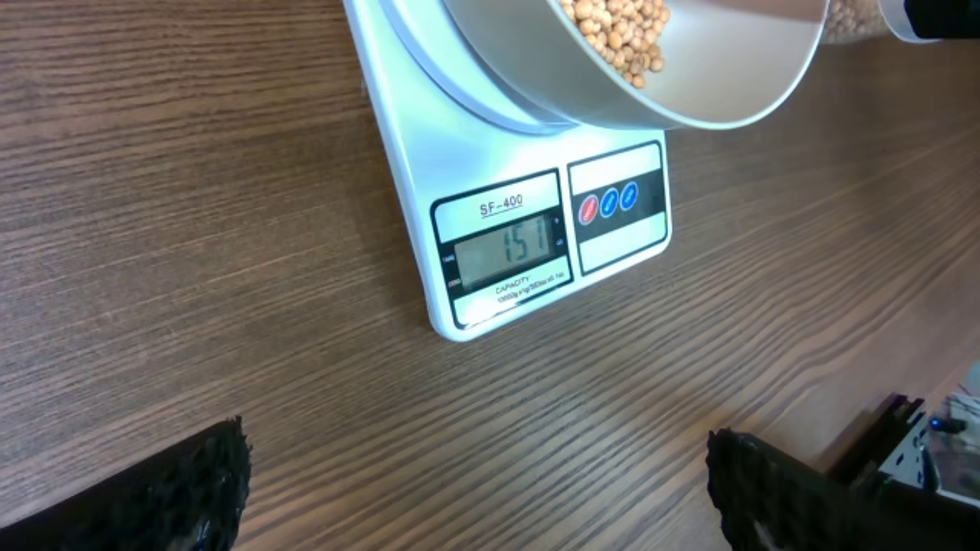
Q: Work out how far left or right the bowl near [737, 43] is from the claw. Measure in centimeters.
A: Right by 10 cm
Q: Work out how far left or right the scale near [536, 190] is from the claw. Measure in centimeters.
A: Right by 2 cm
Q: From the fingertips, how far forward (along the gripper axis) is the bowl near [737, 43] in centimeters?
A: 15 cm
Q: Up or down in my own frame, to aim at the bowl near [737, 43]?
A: Up
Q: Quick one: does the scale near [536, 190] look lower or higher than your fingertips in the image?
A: Higher
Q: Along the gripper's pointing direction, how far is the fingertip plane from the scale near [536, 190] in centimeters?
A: 14 cm
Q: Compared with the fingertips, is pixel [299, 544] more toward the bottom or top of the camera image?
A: Bottom
